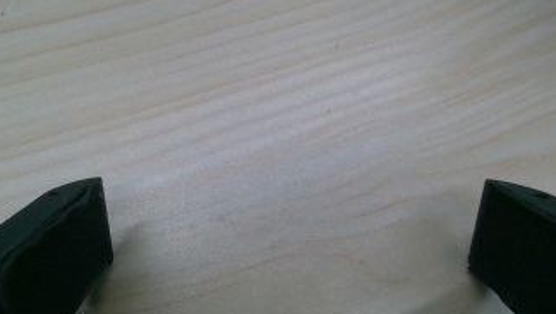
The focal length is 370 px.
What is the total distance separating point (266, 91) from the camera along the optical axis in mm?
122

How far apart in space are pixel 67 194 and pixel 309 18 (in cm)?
10.4

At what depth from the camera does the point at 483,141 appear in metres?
0.116

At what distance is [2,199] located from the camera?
0.325ft

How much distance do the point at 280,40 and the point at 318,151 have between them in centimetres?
4.7

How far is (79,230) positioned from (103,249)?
1.2 cm

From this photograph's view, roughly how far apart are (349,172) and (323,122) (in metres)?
0.018

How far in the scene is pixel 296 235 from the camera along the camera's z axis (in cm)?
9.9

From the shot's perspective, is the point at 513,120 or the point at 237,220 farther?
the point at 513,120

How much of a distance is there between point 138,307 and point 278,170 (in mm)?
52

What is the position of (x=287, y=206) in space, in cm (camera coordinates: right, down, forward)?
(0.2, 1.4, 10.3)

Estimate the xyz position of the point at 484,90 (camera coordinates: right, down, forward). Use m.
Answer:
(0.067, -0.022, 0.126)

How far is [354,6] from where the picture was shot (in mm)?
143

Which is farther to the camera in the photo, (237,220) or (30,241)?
(237,220)

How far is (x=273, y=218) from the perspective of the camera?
10.1 cm

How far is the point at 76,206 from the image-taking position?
7.1cm

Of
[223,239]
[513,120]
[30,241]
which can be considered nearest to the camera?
[30,241]

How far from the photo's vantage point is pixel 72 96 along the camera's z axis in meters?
0.117

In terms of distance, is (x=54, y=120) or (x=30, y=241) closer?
(x=30, y=241)

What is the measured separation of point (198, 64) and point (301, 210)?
0.202 ft

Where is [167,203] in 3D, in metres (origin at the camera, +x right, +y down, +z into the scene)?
(-0.031, 0.013, 0.101)

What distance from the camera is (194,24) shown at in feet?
0.444

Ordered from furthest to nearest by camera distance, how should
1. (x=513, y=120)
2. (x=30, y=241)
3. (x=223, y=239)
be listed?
(x=513, y=120) → (x=223, y=239) → (x=30, y=241)
